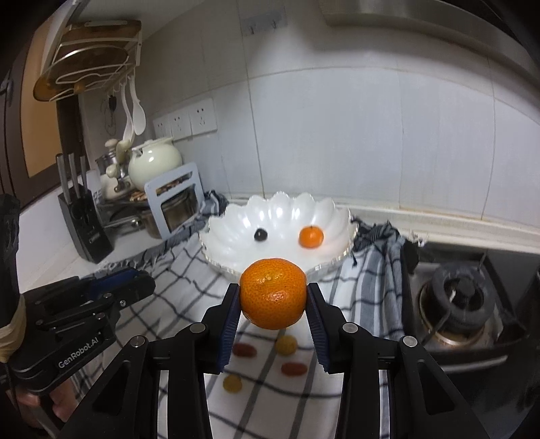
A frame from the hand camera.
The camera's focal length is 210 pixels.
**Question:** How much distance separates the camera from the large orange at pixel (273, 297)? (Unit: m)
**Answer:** 0.10

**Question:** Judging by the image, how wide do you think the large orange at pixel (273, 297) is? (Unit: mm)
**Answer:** 36

